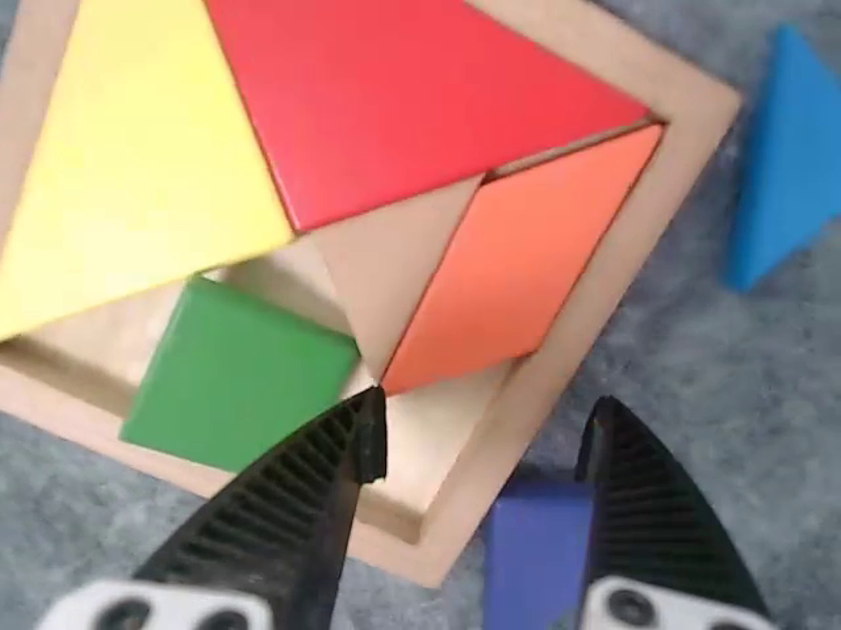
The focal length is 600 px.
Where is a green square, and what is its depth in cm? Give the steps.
Location: (229, 382)
Edge pixels: (208, 465), (277, 306)
Apparent span = sqrt((277 - 208)^2 + (465 - 306)^2) = 173 px
Physical span: about 3.8 cm
Depth = focal length * physical span / apparent span = 600 * 3.8 / 173 = 13.2 cm
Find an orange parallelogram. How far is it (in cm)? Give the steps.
Location: (526, 250)
Edge pixels: (460, 223), (570, 288)
Apparent span = sqrt((570 - 460)^2 + (288 - 223)^2) = 128 px
Physical span: about 2.6 cm
Depth = focal length * physical span / apparent span = 600 * 2.6 / 128 = 12.2 cm
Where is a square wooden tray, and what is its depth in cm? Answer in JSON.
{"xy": [683, 99], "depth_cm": 10.9}
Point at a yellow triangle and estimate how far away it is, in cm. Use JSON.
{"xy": [125, 184], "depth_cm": 11.3}
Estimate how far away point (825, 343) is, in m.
0.131
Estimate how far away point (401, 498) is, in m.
0.138
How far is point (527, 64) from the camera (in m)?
0.107
